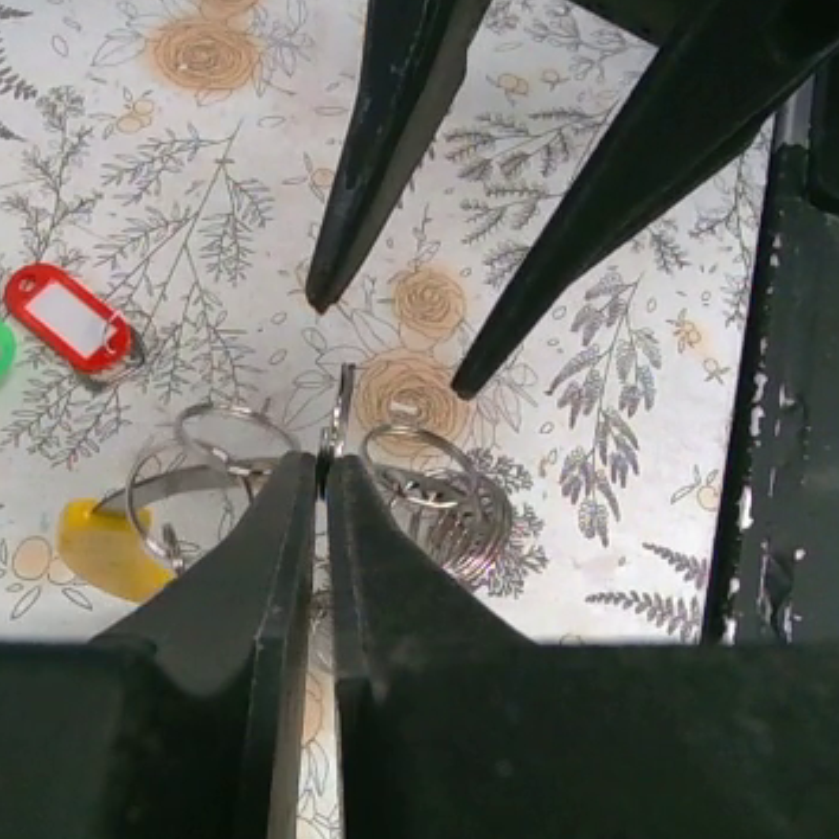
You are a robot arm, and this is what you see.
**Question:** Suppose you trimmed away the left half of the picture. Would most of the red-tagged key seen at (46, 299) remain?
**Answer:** no

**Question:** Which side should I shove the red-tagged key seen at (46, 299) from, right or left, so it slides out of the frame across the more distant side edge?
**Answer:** left

